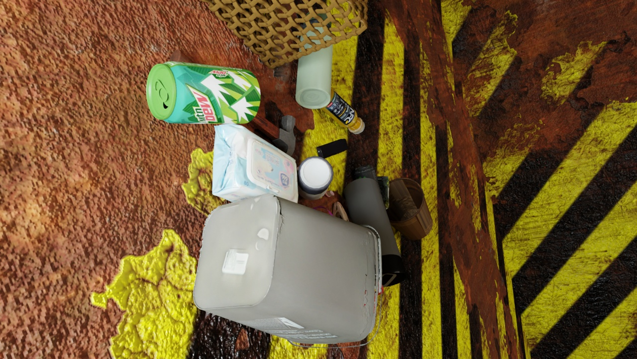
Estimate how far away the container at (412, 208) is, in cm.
127.9
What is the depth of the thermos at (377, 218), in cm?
101.1
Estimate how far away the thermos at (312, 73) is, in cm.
101.7
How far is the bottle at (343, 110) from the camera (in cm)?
110.2
